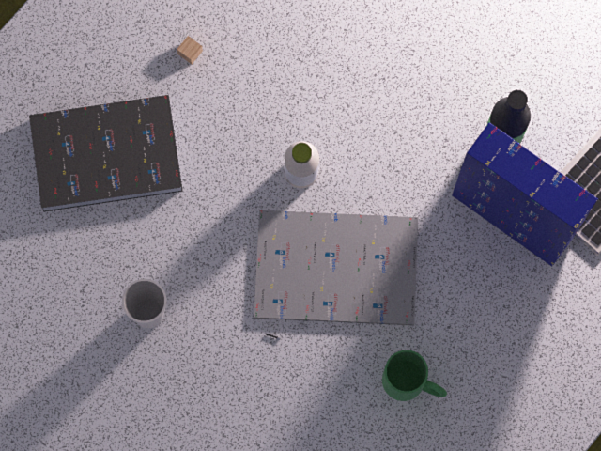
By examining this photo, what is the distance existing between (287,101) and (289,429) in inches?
20.37

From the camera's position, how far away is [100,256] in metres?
3.38

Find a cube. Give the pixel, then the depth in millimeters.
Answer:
(190, 50), 3425 millimeters

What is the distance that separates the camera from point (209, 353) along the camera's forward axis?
11.006 ft

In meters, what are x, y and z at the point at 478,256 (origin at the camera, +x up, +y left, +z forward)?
(-0.049, -0.276, 3.389)

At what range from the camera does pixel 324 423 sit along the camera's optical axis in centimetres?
333.4

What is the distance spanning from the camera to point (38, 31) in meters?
3.46

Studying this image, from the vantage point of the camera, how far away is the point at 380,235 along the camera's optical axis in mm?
3384

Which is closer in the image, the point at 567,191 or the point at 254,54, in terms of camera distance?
the point at 567,191

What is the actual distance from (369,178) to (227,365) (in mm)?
368

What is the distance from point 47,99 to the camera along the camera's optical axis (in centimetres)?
343.6

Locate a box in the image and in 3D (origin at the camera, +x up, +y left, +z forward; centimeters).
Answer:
(521, 194), at (4.4, -31.8, 313.7)

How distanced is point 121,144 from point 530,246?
0.65 metres

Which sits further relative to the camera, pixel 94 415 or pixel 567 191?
pixel 94 415

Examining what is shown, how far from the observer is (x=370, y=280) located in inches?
132.64

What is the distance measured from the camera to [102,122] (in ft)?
11.15

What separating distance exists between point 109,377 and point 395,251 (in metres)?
0.48

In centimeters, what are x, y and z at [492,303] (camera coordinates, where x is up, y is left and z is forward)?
(-12.1, -29.7, 337.4)
